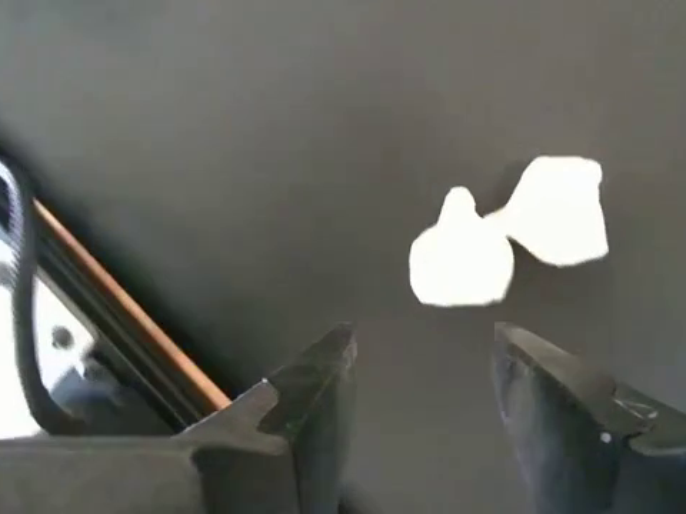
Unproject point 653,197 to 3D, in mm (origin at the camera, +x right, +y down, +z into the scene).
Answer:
(112, -22, 157)

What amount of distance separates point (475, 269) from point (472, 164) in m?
0.038

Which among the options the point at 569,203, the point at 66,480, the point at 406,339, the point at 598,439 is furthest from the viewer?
the point at 406,339

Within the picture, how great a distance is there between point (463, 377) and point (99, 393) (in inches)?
5.39

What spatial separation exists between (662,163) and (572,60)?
0.160 ft

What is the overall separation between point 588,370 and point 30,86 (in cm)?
22.0

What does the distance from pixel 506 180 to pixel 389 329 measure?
72 millimetres

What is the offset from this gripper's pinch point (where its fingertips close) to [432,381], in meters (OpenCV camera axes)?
(0.016, 0.030, 0.075)

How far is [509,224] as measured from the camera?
164 millimetres

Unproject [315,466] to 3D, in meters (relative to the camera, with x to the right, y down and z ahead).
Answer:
(-0.004, 0.031, 0.068)

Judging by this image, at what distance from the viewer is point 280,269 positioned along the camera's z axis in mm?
186

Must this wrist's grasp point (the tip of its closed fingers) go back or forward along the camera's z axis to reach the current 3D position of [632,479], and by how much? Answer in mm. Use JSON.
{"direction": "back", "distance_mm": 57}

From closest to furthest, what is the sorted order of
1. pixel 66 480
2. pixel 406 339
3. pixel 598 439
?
pixel 66 480 → pixel 598 439 → pixel 406 339

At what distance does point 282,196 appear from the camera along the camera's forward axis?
0.595 ft

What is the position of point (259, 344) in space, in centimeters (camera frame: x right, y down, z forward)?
(-3.4, 3.6, 19.3)

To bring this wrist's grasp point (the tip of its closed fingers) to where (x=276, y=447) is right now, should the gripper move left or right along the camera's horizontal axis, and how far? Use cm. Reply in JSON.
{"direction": "left", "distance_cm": 2.8}

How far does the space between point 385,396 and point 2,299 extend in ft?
0.491

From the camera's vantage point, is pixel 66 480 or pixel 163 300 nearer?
pixel 66 480

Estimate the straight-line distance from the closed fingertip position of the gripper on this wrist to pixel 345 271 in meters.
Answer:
0.078

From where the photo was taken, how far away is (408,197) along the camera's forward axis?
0.173 m

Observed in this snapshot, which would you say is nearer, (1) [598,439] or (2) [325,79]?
(1) [598,439]

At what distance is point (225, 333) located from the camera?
0.194m

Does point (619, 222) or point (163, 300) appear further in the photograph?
point (163, 300)

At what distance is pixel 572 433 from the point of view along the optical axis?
0.065m

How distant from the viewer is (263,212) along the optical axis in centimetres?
18.4

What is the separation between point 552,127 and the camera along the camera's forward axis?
160mm

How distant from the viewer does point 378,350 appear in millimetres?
185
